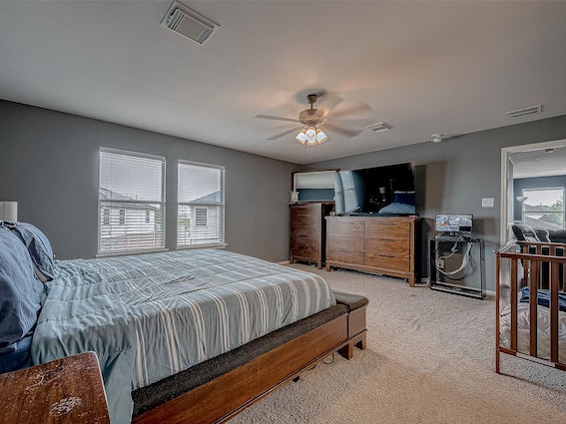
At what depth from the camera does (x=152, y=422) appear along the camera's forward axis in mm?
1116

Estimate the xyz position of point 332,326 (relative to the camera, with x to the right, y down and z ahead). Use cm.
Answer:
(37, 85, 199)

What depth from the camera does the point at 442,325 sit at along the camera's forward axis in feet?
9.35

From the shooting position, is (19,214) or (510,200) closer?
(19,214)

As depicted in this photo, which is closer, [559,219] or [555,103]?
[555,103]

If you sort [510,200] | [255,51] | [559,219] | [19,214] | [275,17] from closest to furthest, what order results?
[275,17]
[255,51]
[19,214]
[510,200]
[559,219]

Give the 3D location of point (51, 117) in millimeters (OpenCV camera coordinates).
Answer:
(-2796, -1143, 3092)

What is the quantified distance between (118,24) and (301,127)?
7.95 feet

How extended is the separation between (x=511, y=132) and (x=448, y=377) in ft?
11.7

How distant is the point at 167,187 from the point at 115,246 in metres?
1.14

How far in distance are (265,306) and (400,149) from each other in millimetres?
4371

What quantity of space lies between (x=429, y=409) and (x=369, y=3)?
242 centimetres

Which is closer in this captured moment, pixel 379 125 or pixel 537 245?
pixel 537 245

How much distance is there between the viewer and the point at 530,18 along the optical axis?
1734 millimetres

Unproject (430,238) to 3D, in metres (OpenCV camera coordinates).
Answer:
(2.35, 0.43, 4.35)

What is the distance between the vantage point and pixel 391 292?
13.0ft

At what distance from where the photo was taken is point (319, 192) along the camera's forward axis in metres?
5.92

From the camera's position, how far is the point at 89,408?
618mm

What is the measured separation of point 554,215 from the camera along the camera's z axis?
25.9 ft

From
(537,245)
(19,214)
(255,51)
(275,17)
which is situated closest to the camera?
(275,17)

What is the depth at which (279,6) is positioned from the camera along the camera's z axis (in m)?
1.58

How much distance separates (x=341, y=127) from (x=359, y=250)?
230 centimetres

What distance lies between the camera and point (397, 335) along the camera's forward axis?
102 inches
